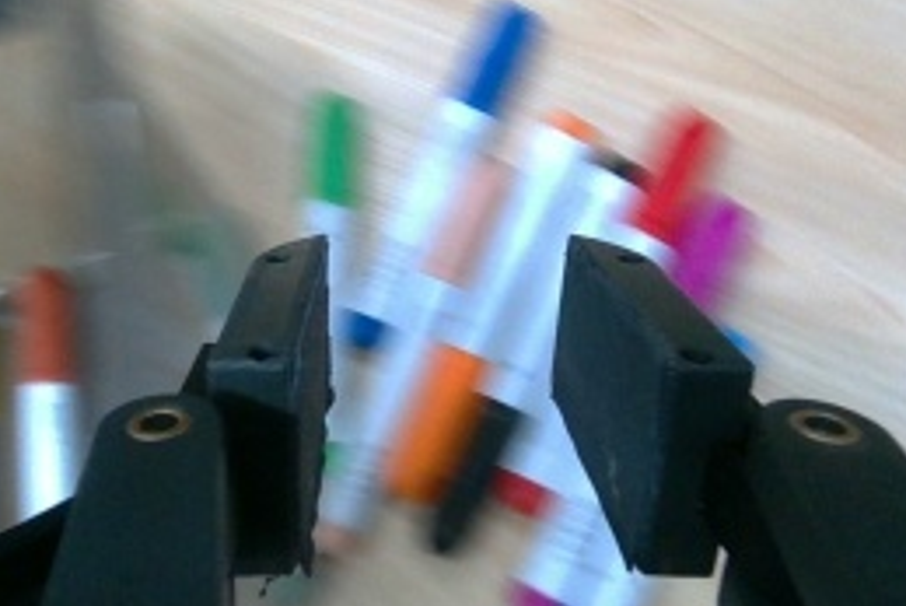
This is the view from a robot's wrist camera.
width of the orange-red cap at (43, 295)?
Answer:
21 mm
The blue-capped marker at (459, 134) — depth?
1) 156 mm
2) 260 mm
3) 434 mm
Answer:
2
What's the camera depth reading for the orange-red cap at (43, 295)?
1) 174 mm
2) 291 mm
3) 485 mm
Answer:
2
